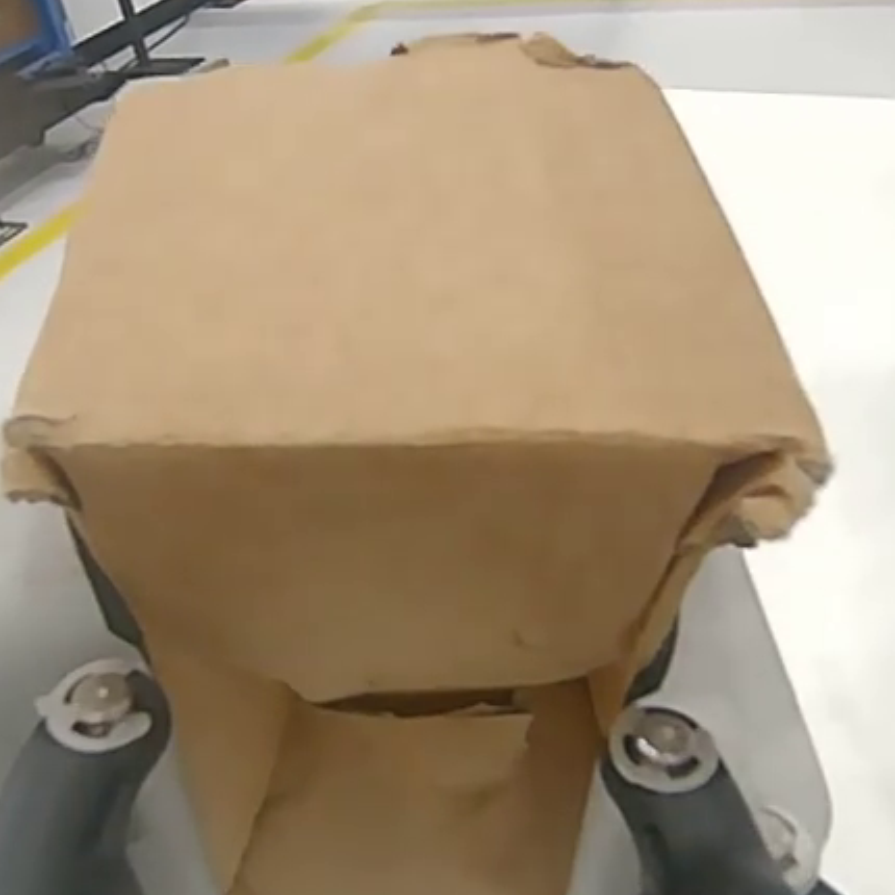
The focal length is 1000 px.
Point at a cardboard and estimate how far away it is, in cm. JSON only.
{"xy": [406, 377], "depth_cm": 7.9}
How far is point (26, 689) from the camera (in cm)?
9.4
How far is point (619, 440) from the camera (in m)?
0.07
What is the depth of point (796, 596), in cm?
37.7
